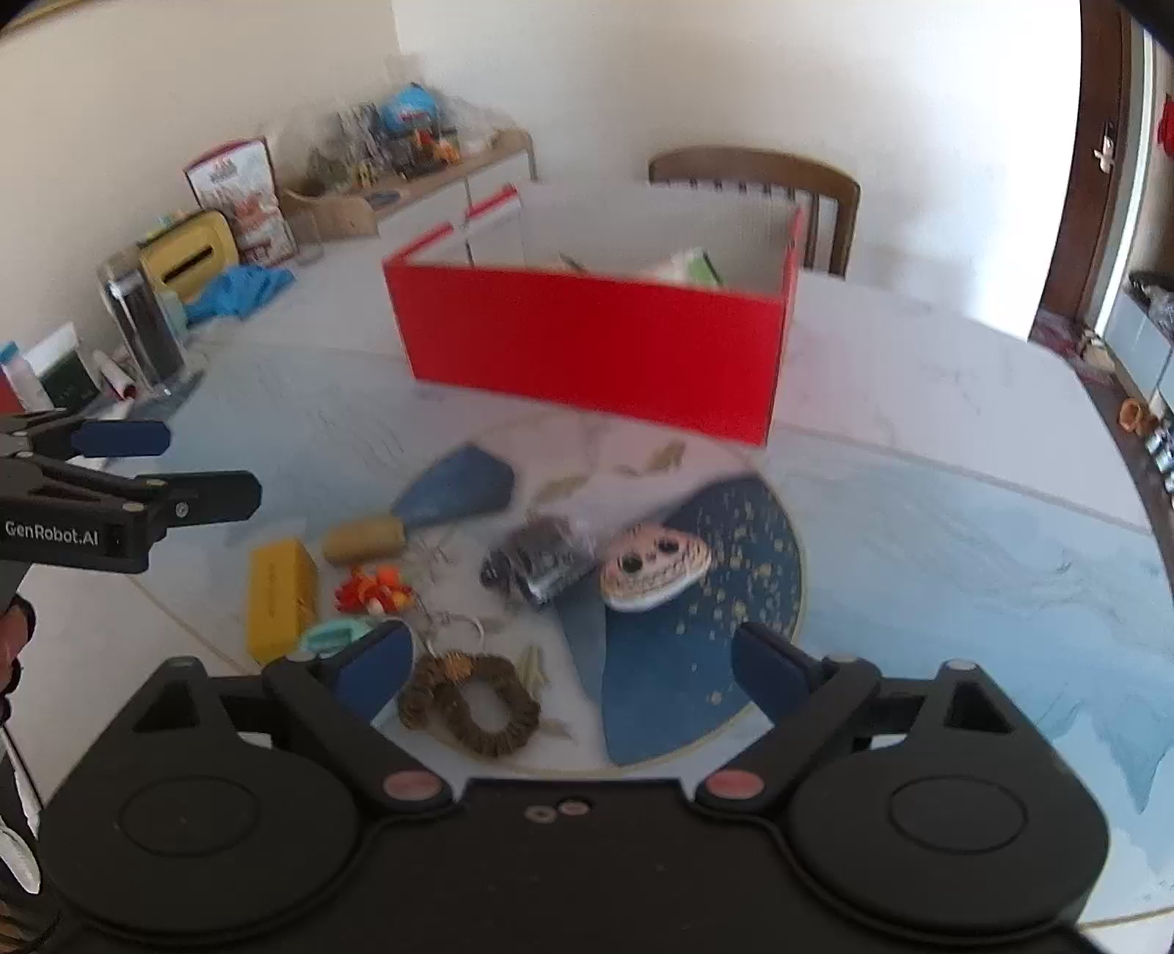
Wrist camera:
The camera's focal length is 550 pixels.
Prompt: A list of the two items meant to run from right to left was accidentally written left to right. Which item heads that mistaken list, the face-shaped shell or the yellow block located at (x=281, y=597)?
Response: the yellow block

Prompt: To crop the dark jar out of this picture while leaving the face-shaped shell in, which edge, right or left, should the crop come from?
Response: left

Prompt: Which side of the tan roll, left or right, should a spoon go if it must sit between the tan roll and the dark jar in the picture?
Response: left

